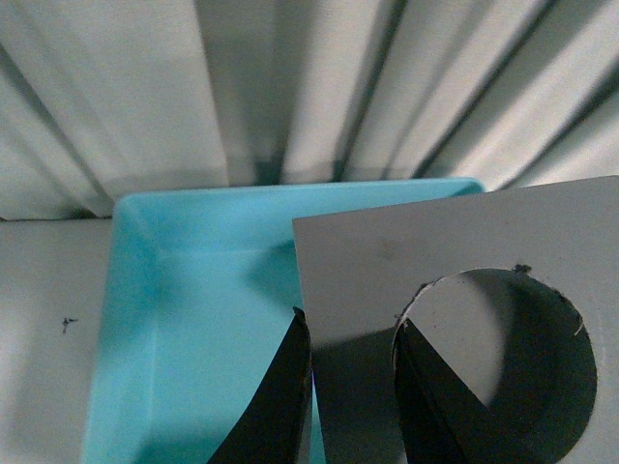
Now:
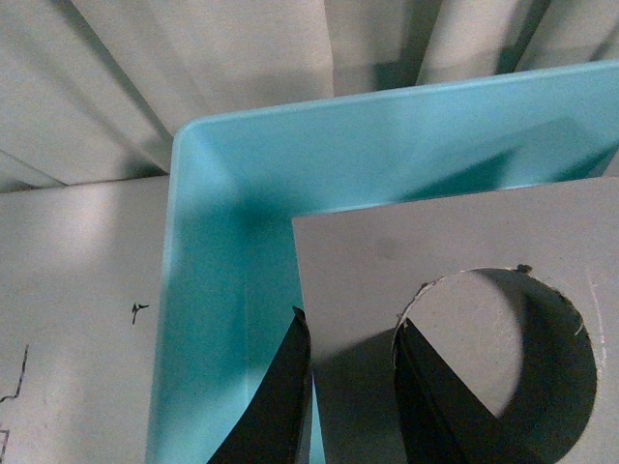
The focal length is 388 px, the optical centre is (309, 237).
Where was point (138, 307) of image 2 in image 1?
[68, 321]
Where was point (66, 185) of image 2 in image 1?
[5, 220]
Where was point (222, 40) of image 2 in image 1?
[155, 148]
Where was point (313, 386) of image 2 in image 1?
on the gripper
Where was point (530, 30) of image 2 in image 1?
[350, 154]
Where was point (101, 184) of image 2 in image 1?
[40, 221]
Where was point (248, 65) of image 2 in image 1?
[170, 161]
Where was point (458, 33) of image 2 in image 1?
[303, 156]
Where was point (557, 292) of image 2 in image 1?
moved
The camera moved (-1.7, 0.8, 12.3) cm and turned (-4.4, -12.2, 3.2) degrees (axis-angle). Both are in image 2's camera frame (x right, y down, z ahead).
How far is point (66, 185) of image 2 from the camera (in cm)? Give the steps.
Same point in image 1: (5, 220)
Lens distortion: small
With the camera's turn undone = (5, 220) rotated by (4.4, 12.2, -3.2) degrees = (119, 207)
Shift in x = 119 − 66 = 53 px
Pixels from centre = 119 − 309 = -190 px
Depth = (focal length × move right − pixels from centre × move ahead) ÷ shift = (388 × (-1.7) − (-190) × 12.3) ÷ 53 = (-659.6 − (-2337)) ÷ 53 = 1677.4 ÷ 53 = 31.6 cm
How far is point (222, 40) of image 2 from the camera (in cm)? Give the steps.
Same point in image 1: (155, 148)
Lens distortion: small
With the camera's turn undone = (155, 148) rotated by (4.4, 12.2, -3.2) degrees = (237, 129)
Shift in y = 129 − 40 = 89 px
Pixels from centre = 129 − 237 = -108 px
Depth = (focal length × move down − pixels from centre × move ahead) ÷ shift = (388 × 0.8 − (-108) × 12.3) ÷ 89 = (310.4 − (-1328.4)) ÷ 89 = 1638.8 ÷ 89 = 18.4 cm
